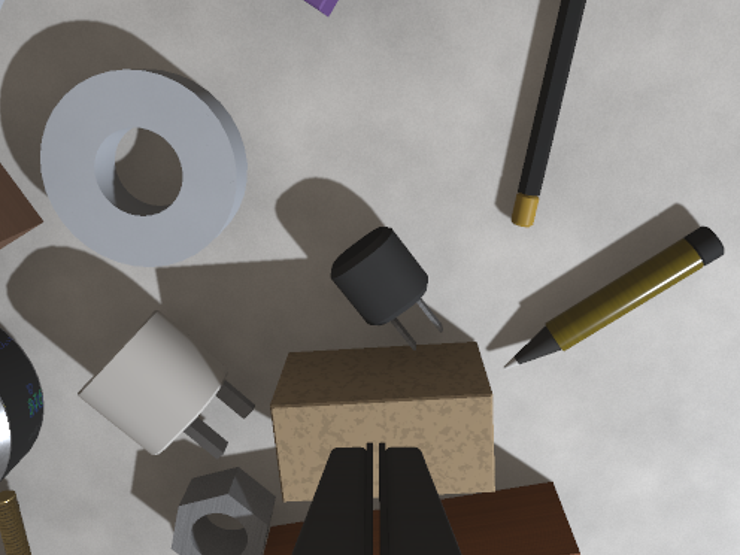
The box at 387,409 closer than the spot at pixel 715,363? Reply YES or NO. YES
Next: the nut at 227,499 or the charger at 382,279, which is closer to the camera? It's the charger.
What's the camera depth reading for the pencil at 549,105? Use centimetres. The camera is 24 cm from the pencil at 549,105.
Out of the marker at 624,294 and the bolt at 12,527, which is closer in? Pretty sure it's the marker.
